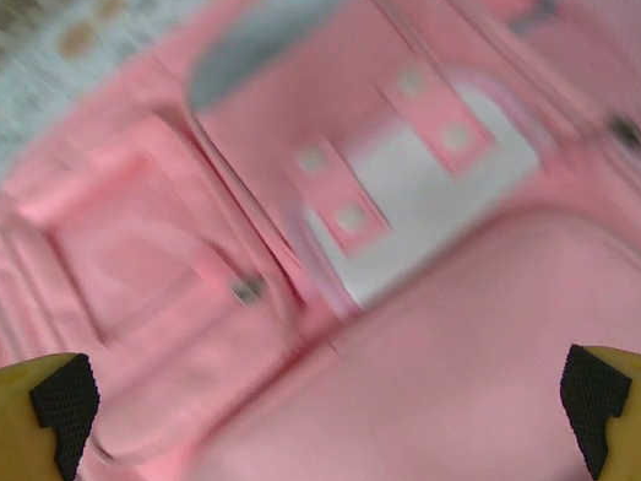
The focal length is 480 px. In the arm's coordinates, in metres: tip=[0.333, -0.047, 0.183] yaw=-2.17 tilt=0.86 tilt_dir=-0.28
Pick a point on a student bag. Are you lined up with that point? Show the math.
Student bag: pixel (441, 388)
Spot straight below the gripper: (421, 372)
Error right in the image ~ 0.008 m
Error up in the image ~ -0.006 m
Image right, in the arm's axes = (cos(yaw), sin(yaw)) = (cos(-2.17), sin(-2.17)) = (-0.564, -0.826)
Image up, in the arm's axes = (-sin(yaw), cos(yaw)) = (0.826, -0.564)
Move = error right * image right + error up * image up = 0.008 * (-0.564, -0.826) + (-0.006) * (0.826, -0.564) = (-0.009, -0.003) m
Target = tip + move = (0.333, -0.047) + (-0.009, -0.003) = (0.324, -0.050) m
Length of the move = sqrt((-0.009)**2 + (-0.003)**2) = 0.009 m
Lined up (within 0.02 m)? 0.009 < 0.02, so yes
